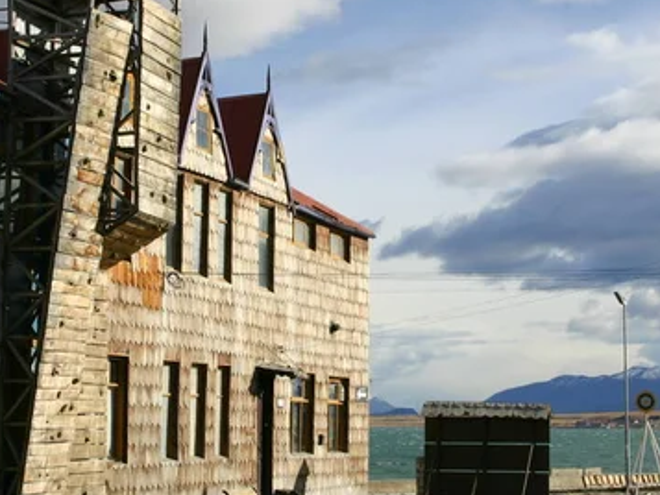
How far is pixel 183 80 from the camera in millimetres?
29011

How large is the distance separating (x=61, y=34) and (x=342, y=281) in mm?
15045

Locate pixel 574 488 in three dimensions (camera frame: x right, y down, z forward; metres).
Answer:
(11.18, 11.06, 66.22)

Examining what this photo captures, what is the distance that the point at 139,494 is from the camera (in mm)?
26097

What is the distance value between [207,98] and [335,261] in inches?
323

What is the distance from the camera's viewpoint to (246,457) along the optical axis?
3066 cm

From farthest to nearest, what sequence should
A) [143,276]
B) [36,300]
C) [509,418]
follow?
[509,418] → [143,276] → [36,300]

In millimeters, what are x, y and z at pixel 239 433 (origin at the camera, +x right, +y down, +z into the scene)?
(-1914, 3925, 30348)

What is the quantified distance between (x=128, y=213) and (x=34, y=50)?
3.05 metres

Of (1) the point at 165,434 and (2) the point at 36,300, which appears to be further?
(1) the point at 165,434

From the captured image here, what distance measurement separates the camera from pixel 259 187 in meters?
31.4

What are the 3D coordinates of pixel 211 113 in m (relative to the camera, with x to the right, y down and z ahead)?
(-2.40, -2.72, 29.22)

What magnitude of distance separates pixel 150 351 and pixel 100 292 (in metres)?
3.21

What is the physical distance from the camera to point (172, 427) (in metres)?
27.9

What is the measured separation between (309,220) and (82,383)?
12448 mm

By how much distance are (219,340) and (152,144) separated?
265 inches

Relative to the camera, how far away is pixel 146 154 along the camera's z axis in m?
23.7

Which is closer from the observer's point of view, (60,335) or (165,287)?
(60,335)

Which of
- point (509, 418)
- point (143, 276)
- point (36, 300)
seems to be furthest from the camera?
point (509, 418)

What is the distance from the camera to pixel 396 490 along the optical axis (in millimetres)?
60318

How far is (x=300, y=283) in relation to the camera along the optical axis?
111ft

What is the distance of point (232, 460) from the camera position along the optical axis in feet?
98.5

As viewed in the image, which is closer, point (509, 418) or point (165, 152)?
point (165, 152)
